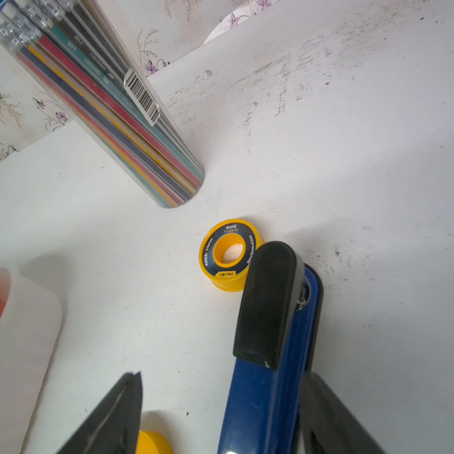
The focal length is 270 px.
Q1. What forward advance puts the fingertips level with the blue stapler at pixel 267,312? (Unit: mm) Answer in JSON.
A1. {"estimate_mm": 46}

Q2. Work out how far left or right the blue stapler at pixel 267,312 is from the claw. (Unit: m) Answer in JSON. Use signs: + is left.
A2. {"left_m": -0.027}

